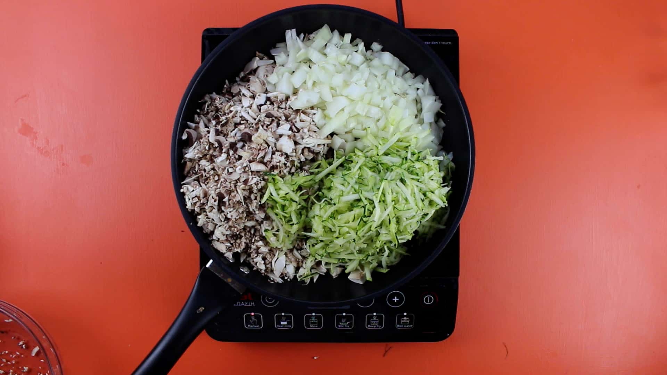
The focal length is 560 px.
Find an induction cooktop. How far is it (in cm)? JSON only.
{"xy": [367, 315], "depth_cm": 54.8}
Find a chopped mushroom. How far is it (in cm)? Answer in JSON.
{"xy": [243, 167], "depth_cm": 46.1}
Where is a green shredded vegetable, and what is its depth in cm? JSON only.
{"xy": [358, 205], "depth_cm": 46.8}
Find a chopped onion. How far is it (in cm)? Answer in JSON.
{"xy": [356, 91], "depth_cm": 48.3}
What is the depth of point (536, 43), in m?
0.59
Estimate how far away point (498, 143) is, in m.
0.59
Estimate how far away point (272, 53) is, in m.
0.51
